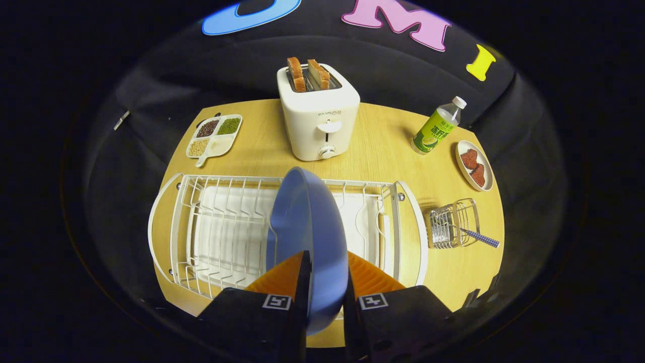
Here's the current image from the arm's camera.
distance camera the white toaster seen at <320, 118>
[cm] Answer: Close to 22.2 cm.
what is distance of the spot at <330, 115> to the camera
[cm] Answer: The camera is 22.0 cm from the spot at <330, 115>.
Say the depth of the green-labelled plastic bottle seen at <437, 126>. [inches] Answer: Approximately 11.2 in.
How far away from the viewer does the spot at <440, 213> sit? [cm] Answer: Depth: 26.9 cm.
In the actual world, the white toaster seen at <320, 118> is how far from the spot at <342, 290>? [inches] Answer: The distance is about 9.3 in.
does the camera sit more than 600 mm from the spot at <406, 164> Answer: no
